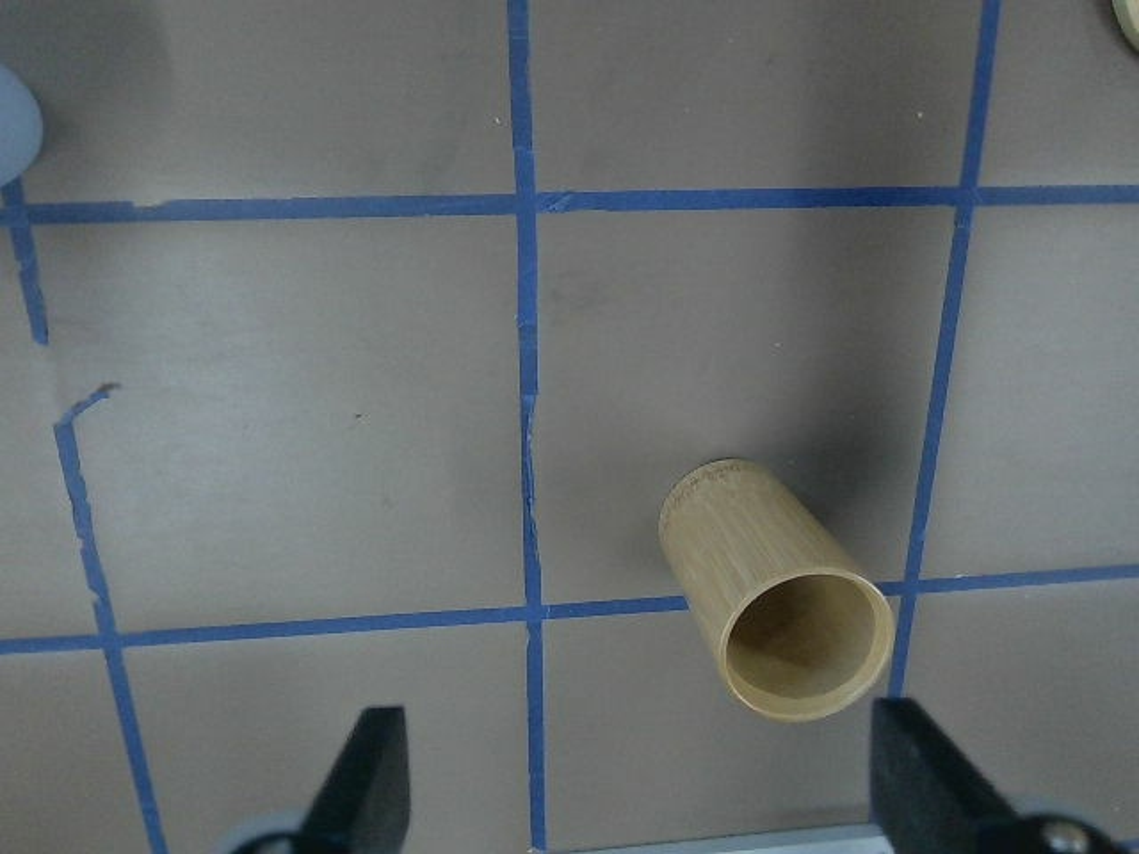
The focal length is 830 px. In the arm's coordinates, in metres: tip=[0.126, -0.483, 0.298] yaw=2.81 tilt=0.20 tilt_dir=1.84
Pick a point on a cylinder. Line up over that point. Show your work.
Cylinder: pixel (796, 630)
Spot straight below the gripper: (531, 384)
Error right in the picture ≈ 0.132 m
Error up in the picture ≈ -0.126 m
Picture right, in the arm's axes = (cos(yaw), sin(yaw)) = (cos(2.81), sin(2.81)) = (-0.946, 0.326)
Picture up, in the arm's axes = (-sin(yaw), cos(yaw)) = (-0.326, -0.946)
Move = error right × picture right + error up × picture up = 0.132 × (-0.946, 0.326) + (-0.126) × (-0.326, -0.946) = (-0.084, 0.162) m
Goal = tip + move = (0.126, -0.483) + (-0.084, 0.162) = (0.042, -0.321) m
Length of the move = √((-0.084)² + 0.162²) = 0.182 m
Lined up before the move (within 0.02 m)? 0.182 ≥ 0.02, so no
